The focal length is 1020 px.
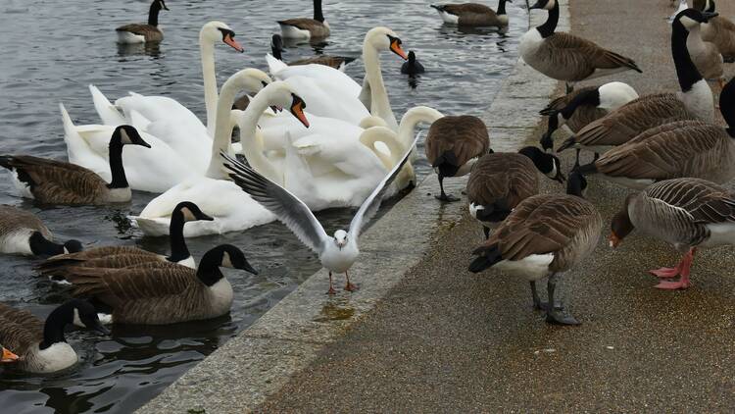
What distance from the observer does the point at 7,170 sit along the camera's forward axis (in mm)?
10867

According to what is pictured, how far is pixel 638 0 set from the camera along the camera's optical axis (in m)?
18.7

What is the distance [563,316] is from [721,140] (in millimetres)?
2465

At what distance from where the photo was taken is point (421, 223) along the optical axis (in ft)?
25.7

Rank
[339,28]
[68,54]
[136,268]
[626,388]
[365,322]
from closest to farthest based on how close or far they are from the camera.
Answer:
1. [626,388]
2. [365,322]
3. [136,268]
4. [68,54]
5. [339,28]

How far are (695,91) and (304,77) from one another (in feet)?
14.1

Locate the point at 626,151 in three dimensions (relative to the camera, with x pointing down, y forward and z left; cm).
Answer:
(-40, 736, -188)

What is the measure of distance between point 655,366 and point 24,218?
528 centimetres

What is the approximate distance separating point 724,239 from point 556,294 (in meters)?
1.05

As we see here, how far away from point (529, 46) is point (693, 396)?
713 centimetres

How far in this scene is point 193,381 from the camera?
17.3ft

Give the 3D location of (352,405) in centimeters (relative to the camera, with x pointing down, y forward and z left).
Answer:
(96, 493, 7)

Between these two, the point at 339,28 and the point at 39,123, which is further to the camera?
the point at 339,28

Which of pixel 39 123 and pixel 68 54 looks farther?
pixel 68 54

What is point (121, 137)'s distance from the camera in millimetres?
9656

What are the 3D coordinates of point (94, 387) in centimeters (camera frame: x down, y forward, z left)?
(107, 604, 162)

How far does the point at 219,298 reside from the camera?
7051mm

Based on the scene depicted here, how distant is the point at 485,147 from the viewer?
8.53 meters

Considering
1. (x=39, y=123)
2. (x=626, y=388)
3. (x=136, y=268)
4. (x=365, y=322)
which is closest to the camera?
(x=626, y=388)

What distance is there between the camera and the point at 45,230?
8.53 meters

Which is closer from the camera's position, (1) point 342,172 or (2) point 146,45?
(1) point 342,172

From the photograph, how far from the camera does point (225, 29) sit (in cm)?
1202

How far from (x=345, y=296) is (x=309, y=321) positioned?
44 cm
